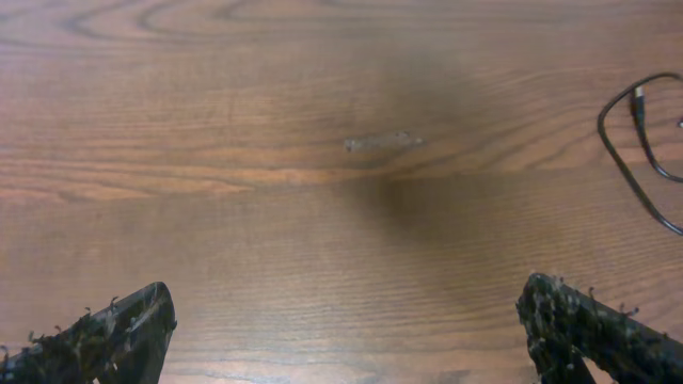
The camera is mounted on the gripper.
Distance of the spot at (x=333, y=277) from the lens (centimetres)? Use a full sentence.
The camera sees the spot at (x=333, y=277) at a depth of 32.7 centimetres.

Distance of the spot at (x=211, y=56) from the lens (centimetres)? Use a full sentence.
The spot at (x=211, y=56) appears at a camera distance of 42.1 centimetres.

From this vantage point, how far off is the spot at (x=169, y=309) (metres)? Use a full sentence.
The estimated depth of the spot at (x=169, y=309) from the camera is 0.094 metres.

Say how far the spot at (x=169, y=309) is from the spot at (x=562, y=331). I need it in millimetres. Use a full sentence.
The distance from the spot at (x=169, y=309) to the spot at (x=562, y=331) is 98 millimetres.

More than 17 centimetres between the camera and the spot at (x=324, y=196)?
Yep.

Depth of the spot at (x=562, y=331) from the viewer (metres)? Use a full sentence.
The z-distance from the camera to the spot at (x=562, y=331) is 0.077 metres.

